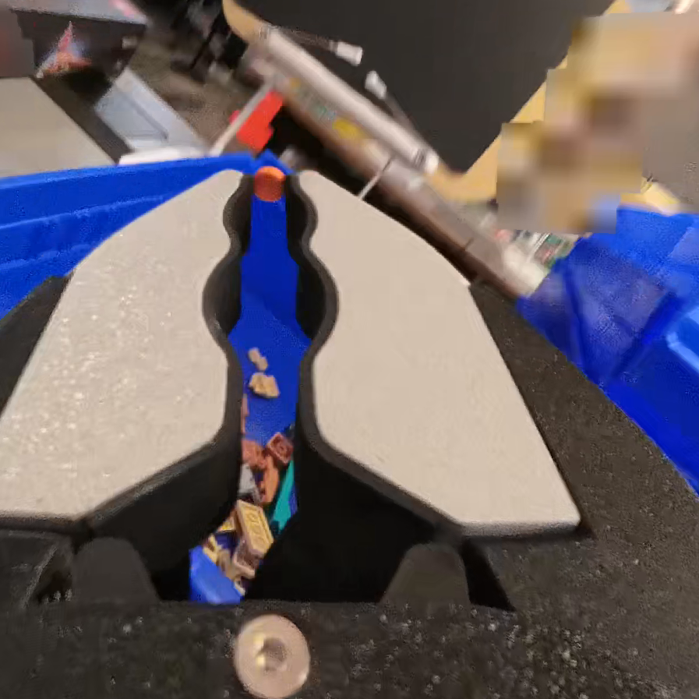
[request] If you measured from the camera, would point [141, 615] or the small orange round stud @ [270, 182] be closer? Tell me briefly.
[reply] Between point [141, 615] and the small orange round stud @ [270, 182], the lens is nearest to point [141, 615].
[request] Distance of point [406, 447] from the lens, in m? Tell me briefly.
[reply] From the lens, point [406, 447] is about 0.077 meters away.
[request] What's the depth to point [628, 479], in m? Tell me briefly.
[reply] Point [628, 479] is at a depth of 0.078 meters.
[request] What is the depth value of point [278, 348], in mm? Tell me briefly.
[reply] Point [278, 348] lies at roughly 490 millimeters from the camera.
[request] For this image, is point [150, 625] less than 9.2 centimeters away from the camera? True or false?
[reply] true
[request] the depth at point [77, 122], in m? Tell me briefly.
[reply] Relative to the camera, point [77, 122] sits at a depth of 0.530 meters.
